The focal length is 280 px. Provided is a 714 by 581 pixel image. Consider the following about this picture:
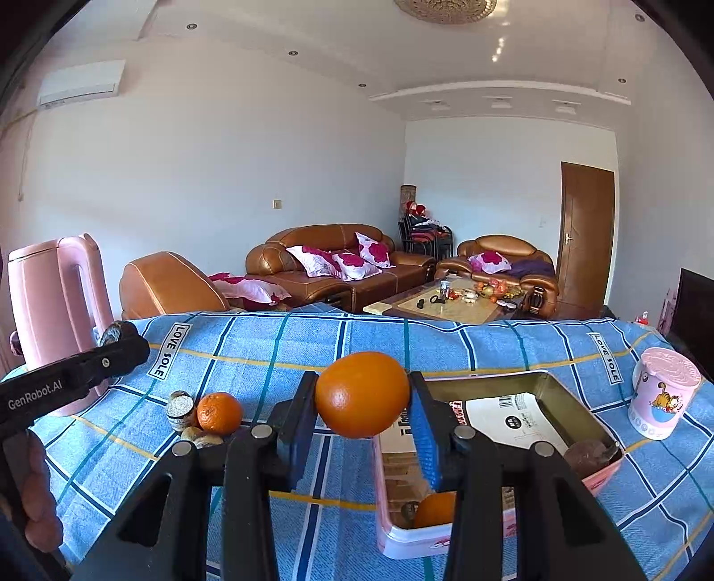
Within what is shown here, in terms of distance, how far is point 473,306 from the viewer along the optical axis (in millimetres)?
1621

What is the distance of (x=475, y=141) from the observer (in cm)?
343.8

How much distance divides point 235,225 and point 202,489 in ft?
8.40

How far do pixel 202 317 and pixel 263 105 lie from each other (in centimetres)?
273.9

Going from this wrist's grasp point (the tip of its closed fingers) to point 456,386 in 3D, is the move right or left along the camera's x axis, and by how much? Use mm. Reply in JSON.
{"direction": "right", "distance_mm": 95}

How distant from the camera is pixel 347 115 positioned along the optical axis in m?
2.96

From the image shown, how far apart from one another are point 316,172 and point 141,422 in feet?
10.23

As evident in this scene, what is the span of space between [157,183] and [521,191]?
439.1 centimetres

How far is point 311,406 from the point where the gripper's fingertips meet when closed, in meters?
0.04

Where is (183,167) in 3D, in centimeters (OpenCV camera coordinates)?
(-144.2, -114.5, 168.0)

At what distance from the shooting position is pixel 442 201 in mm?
4004

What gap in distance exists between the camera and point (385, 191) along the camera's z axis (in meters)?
3.90

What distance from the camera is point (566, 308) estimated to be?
307.9 centimetres

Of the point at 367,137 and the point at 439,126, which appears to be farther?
the point at 439,126

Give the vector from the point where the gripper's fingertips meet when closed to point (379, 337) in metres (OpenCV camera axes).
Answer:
(0.022, -0.001, 0.202)

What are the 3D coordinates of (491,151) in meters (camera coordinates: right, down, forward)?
(2.009, -2.382, 3.350)

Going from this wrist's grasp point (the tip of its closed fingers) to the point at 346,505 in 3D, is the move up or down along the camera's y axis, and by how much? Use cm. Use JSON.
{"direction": "down", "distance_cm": 10.9}

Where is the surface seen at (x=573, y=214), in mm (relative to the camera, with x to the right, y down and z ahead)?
(3099, -1354, 2912)

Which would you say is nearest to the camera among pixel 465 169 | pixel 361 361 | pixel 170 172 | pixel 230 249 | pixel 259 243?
pixel 361 361

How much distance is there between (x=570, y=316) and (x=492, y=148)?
269.3 cm

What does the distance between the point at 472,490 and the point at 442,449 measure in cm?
2.0

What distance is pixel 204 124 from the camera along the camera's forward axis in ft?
5.51

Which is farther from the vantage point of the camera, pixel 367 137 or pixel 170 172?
pixel 367 137

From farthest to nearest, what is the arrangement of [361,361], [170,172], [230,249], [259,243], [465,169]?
[465,169] > [259,243] > [230,249] > [170,172] > [361,361]

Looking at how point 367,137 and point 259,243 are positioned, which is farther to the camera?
point 367,137

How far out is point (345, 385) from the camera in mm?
104

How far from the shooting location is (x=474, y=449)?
0.07 meters
